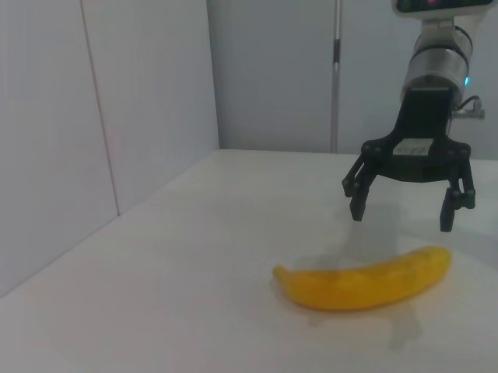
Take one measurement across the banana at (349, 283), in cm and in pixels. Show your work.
Real span: about 16.2 cm
Endpoints: (283, 292), (447, 271)
Span in the image = sqrt((447 - 283)^2 + (292 - 271)^2) = 165 px
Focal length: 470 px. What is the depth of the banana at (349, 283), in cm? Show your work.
Distance = focal length * real span / span in the image = 470 * 16.2 / 165 = 46.1 cm
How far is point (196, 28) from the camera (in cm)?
82.1
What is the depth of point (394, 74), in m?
0.817
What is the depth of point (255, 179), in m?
0.785
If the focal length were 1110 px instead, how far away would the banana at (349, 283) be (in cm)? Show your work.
Distance = focal length * real span / span in the image = 1110 * 16.2 / 165 = 109.0 cm
